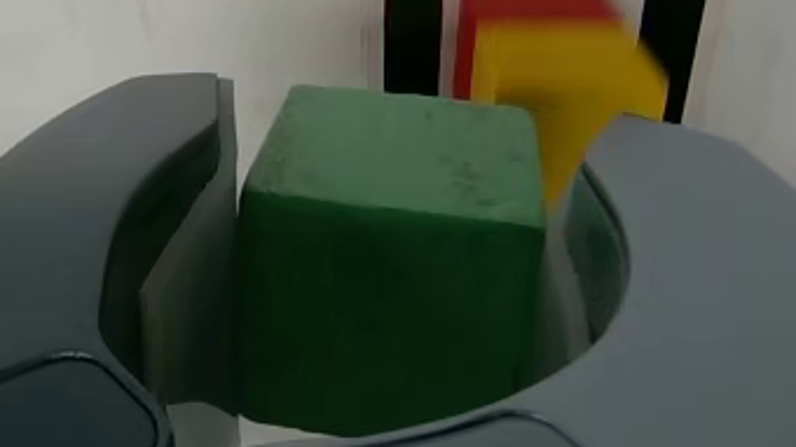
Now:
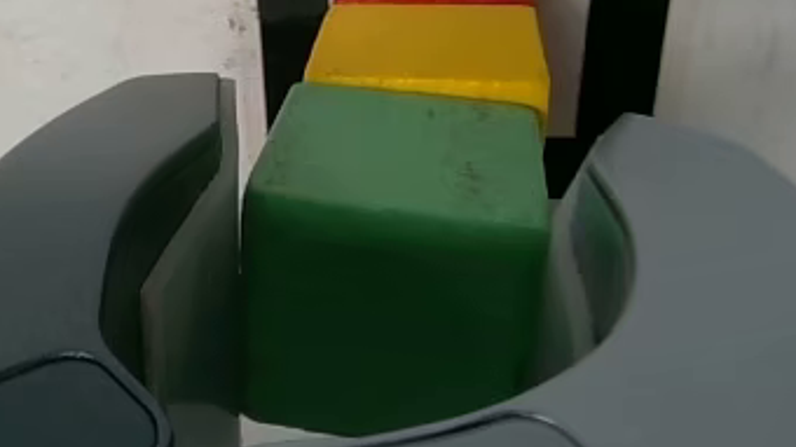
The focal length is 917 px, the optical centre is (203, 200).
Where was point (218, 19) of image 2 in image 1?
[351, 35]
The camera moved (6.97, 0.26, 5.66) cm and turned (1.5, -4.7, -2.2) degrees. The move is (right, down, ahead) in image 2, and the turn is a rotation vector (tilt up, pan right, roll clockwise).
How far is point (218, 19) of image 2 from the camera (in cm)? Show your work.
Same point in image 1: (351, 35)
Lens distortion: small
With the camera's turn undone = (351, 35) rotated by (-1.5, 4.7, 2.2) degrees = (434, 64)
Parallax in x = 434 - 218 = 216 px
Pixels from centre = 434 - 203 = 231 px
Depth = (focal length · move right - pixels from centre · move ahead) / parallax = (917 · 6.97 - 231 · 5.66) / 216 = (6391.49 - 1307.46) / 216 = 5084.03 / 216 = 23.5 cm
